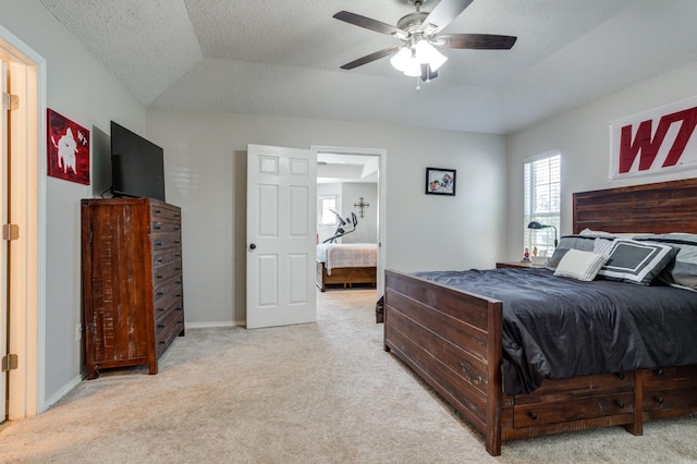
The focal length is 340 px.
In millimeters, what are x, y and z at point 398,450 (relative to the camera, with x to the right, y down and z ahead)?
(241, 1060, 1669)

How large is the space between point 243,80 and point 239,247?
5.88ft

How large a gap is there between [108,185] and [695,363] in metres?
4.12

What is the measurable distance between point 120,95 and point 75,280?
1.73 m

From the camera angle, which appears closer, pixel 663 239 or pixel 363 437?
pixel 363 437

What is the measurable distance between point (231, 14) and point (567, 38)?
2757 millimetres

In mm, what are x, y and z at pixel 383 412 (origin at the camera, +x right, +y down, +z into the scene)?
(208, 1061, 2023)

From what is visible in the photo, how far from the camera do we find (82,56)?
247cm

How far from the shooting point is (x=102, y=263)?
2.51 m

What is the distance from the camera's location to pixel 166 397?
223 centimetres

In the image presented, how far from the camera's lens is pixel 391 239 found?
173 inches

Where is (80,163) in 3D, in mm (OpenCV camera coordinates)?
(-1904, -483, 2438)

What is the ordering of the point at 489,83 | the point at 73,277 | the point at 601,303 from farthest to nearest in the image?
the point at 489,83 > the point at 73,277 > the point at 601,303

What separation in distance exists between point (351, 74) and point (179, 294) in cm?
287

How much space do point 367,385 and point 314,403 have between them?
1.41 ft

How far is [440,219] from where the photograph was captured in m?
4.60

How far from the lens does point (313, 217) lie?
4016 millimetres

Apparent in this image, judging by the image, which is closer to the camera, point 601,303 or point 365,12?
point 601,303

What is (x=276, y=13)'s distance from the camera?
2598 millimetres

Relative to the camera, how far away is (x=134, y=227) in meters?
2.57

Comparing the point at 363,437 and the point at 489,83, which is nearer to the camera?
the point at 363,437

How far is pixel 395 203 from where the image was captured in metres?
4.42

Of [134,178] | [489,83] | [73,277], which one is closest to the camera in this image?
[73,277]
